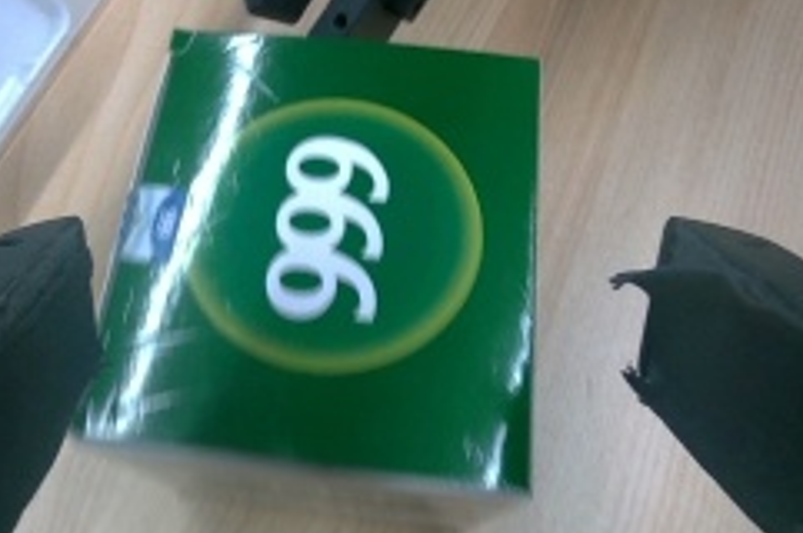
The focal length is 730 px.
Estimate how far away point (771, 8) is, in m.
0.24
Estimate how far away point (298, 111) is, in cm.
14.1
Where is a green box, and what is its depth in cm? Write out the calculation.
Pixel: (318, 324)
Edges: (118, 252), (532, 295)
Size in pixels = √((532 - 118)² + (295 - 252)²) = 416 px
Actual size ≈ 7.4 cm
Depth = focal length × actual size / size in pixels = 730 × 7.4 / 416 = 13.0 cm
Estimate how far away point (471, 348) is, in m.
0.12
